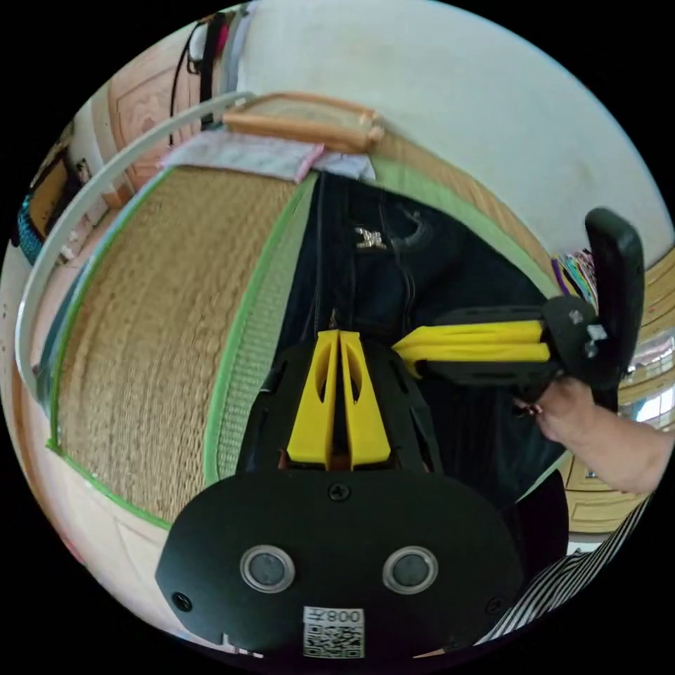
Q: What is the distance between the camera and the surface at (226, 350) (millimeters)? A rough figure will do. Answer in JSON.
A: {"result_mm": 157}
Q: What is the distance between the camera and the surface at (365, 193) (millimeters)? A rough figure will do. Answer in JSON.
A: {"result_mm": 241}
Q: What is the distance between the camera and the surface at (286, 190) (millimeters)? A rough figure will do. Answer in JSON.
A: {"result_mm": 222}
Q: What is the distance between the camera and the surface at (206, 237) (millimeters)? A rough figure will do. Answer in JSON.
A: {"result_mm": 176}
